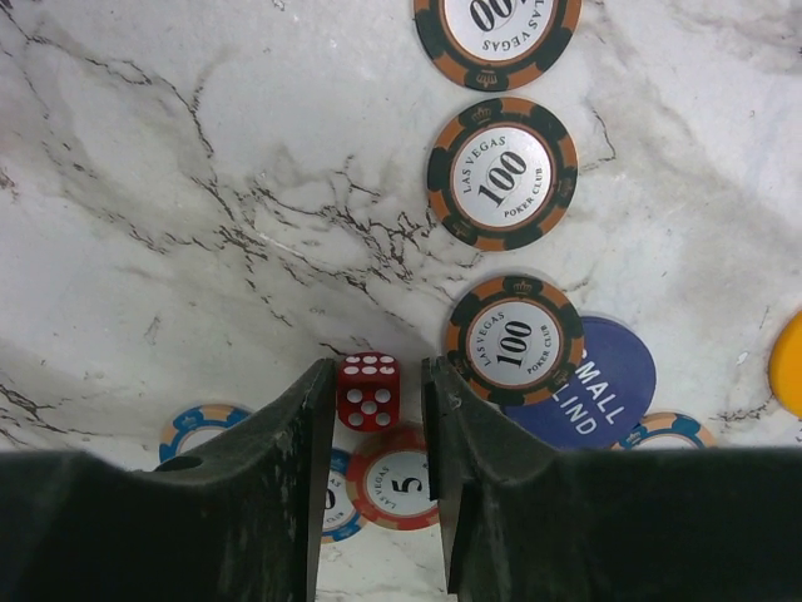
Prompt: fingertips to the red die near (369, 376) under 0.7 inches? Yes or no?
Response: Yes

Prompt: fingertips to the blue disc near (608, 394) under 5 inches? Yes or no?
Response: Yes

